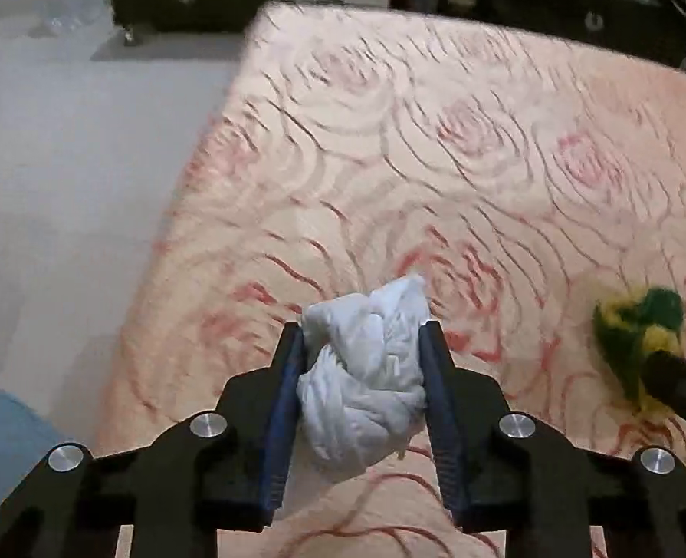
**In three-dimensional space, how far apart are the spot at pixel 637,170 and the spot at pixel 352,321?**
31.0 cm

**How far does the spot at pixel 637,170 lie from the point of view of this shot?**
30.8 cm

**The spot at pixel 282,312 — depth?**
21.6 cm

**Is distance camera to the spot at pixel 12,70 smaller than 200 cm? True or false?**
true

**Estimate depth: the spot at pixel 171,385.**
18.9 cm

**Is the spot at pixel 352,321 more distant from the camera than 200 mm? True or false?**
false

